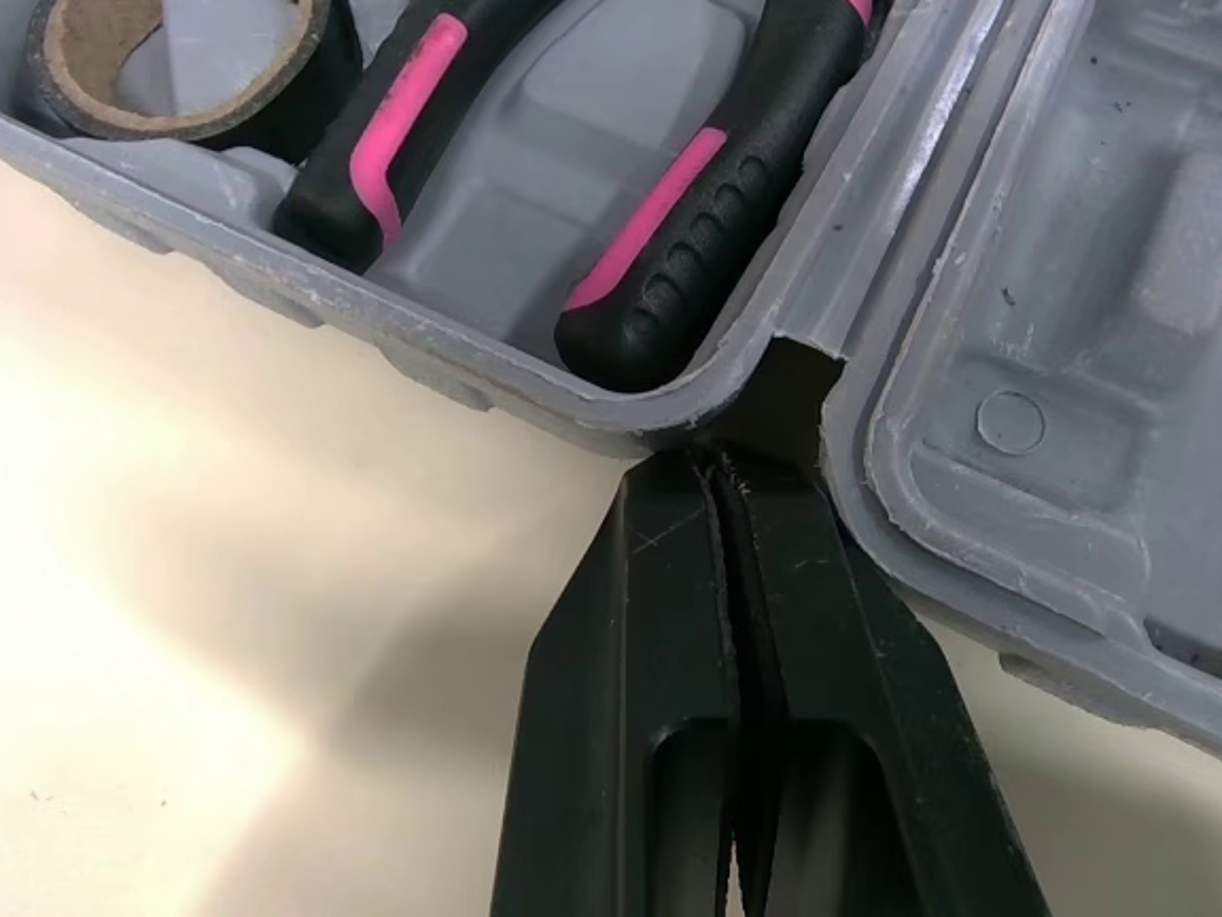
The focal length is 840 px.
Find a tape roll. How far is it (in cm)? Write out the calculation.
Pixel: (105, 5)
Endpoints: (38, 5), (358, 45)
Span in pixels = sqrt((358 - 38)**2 + (45 - 5)**2) = 322 px
True span ~ 4.1 cm
Depth = focal length * true span / span in pixels = 840 * 4.1 / 322 = 10.7 cm
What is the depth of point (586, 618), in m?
0.065
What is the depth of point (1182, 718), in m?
0.069
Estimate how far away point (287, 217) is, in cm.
9.5
